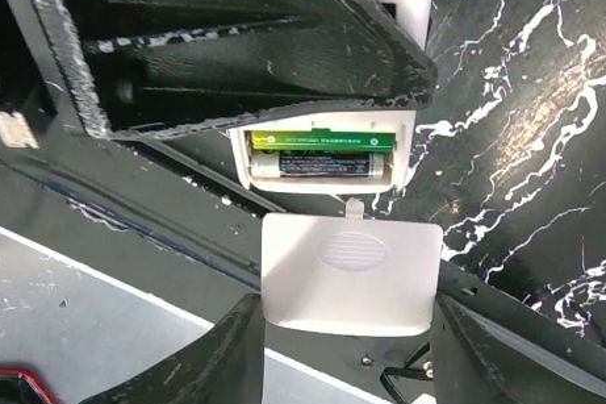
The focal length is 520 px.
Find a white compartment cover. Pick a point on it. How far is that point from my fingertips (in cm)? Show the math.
Where the fingertips would meet: pixel (352, 307), depth ~ 14.9 cm
White compartment cover: pixel (351, 273), depth ~ 14.6 cm
Forward = object depth - fingertip depth = 14.6 - 14.9 = -0.3 cm
Right of the fingertips ~ 0.0 cm
Down from the fingertips ~ -1.0 cm
Straight-line distance = sqrt(forward**2 + right**2 + down**2) = sqrt((-0.3)**2 + 0.0**2 + (-1.0)**2) = 1.0 cm
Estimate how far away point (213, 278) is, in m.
0.39
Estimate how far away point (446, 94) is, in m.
0.29
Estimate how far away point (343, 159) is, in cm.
16.0
